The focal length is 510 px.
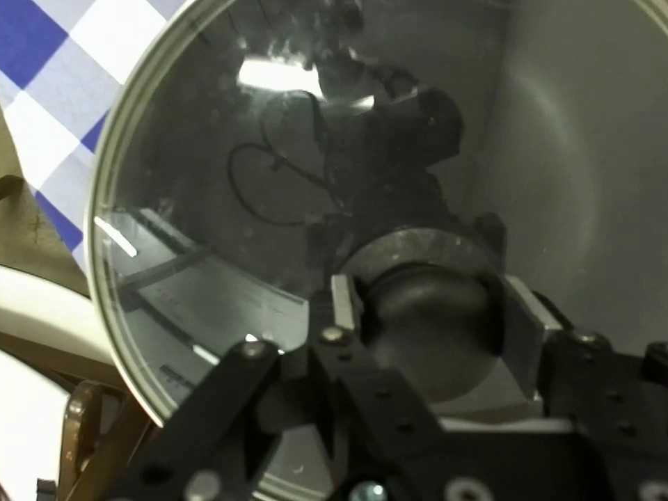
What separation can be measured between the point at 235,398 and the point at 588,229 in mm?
161

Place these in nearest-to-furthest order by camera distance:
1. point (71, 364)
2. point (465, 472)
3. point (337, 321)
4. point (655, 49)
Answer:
point (465, 472)
point (337, 321)
point (655, 49)
point (71, 364)

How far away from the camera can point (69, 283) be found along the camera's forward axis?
3.826 ft

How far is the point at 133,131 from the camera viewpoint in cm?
20.3

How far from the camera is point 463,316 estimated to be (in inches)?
6.07

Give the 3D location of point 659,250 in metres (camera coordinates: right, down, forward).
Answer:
(0.125, 0.000, 0.198)

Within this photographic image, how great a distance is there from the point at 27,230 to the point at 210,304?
43.73 inches

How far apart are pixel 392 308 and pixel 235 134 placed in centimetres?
10.2

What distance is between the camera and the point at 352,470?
4.05 inches

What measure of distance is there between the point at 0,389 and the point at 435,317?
58.6 centimetres

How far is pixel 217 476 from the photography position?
85mm

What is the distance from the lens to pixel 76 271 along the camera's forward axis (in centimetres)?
115.6

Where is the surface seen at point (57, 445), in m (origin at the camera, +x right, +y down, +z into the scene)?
(-0.308, 0.218, 0.566)

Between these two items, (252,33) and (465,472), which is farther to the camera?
(252,33)

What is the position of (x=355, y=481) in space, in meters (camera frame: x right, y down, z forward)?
(0.004, 0.039, 0.087)

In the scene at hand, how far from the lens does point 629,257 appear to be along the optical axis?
0.656 ft

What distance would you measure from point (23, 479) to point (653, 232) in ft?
2.254

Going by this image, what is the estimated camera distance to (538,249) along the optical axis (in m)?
0.205

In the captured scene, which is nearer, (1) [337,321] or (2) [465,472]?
(2) [465,472]

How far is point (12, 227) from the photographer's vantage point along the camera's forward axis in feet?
3.717

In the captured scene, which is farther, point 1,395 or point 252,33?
point 1,395

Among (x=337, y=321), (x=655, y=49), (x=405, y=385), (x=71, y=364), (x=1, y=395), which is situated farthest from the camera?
(x=71, y=364)

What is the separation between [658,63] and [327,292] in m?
0.142
